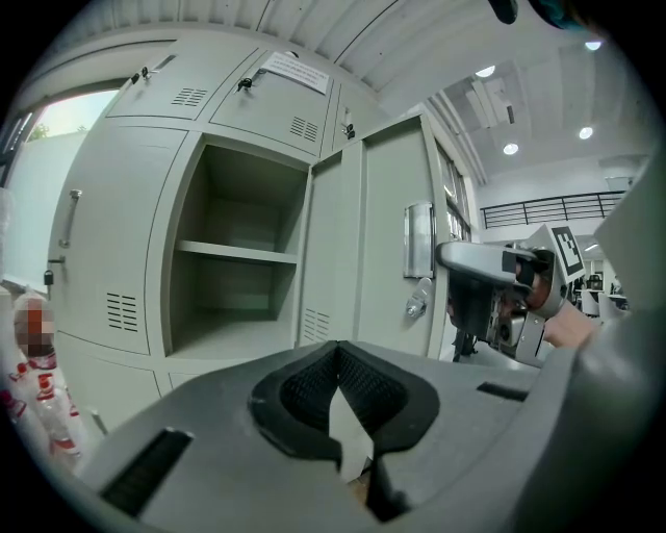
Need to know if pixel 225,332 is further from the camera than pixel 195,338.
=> yep
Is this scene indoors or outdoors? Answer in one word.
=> Indoors
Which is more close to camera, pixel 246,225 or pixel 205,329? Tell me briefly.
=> Looks like pixel 205,329.
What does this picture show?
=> A wide-angle view over a gripper's dark jaws shows a pale grey metal cabinet with one door open and an empty compartment, with a second gripper-like device to the right.
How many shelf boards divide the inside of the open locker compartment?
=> One shelf board
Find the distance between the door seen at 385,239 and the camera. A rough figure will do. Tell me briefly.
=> It's roughly 9 inches from the lens.
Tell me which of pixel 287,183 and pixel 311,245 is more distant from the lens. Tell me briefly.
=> That would be pixel 287,183.
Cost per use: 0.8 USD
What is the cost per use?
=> 0.8 USD
